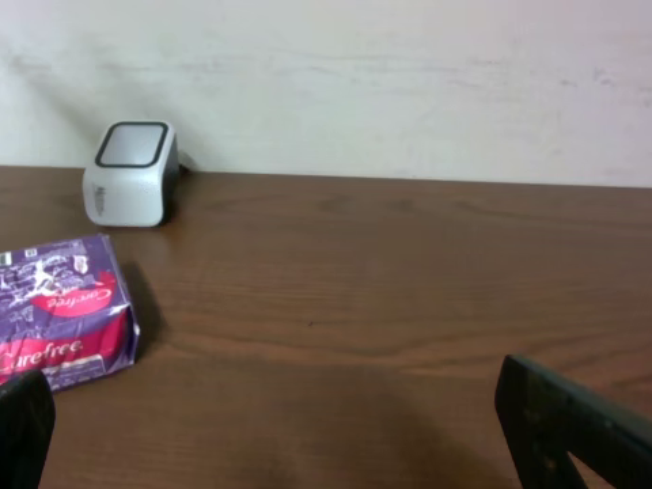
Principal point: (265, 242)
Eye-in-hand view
Where is the purple pack located with respect to the camera? Answer as x, y, z in cm, with axes x right, y down, z forward. (-14.8, 4.4, 28.3)
